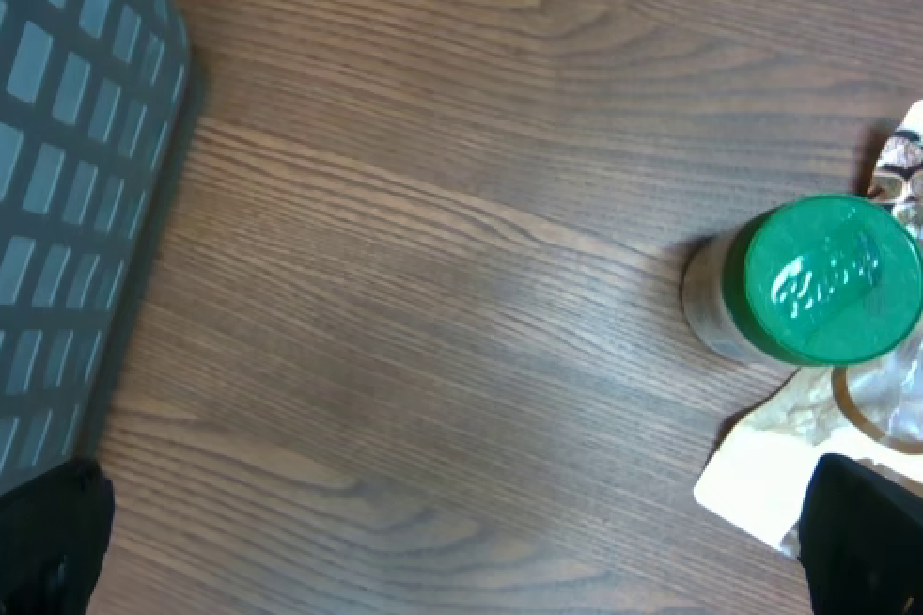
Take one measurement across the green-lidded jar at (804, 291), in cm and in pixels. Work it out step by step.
Real size: about 6.2 cm
Edges: (804, 200), (804, 363)
Apparent size = 363 - 200 = 163 px
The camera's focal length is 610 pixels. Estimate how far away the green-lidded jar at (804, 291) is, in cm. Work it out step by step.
Distance from the camera = focal length * real size / apparent size = 610 * 6.2 / 163 = 23.2 cm
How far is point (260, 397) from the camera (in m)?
0.331
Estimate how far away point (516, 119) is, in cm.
33.4
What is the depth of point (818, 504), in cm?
9.2
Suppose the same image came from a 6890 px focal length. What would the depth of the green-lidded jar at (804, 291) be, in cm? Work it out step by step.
Distance from the camera = focal length * real size / apparent size = 6890 * 6.2 / 163 = 262.1 cm
